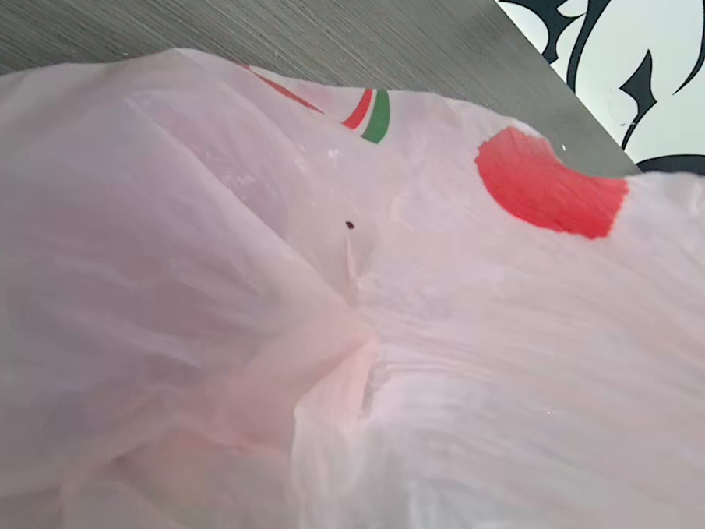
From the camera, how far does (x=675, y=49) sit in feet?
2.114

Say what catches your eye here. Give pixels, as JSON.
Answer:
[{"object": "red blob", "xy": [548, 188]}]

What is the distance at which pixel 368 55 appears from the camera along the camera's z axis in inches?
14.35

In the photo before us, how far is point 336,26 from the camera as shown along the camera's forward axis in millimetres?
348

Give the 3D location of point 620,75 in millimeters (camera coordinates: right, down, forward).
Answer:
(347, -229, 680)

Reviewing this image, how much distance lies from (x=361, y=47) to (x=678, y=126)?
0.605 meters

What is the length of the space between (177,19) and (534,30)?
49.9cm

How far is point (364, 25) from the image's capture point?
0.372 meters

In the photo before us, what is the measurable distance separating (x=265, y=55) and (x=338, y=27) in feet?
0.256

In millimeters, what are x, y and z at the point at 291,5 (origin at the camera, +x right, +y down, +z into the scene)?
(-38, -151, 322)

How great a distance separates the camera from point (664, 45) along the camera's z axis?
63.9 centimetres

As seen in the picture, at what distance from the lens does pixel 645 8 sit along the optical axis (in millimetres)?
597

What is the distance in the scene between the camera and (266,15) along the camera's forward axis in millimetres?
303

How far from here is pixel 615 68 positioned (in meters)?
0.671
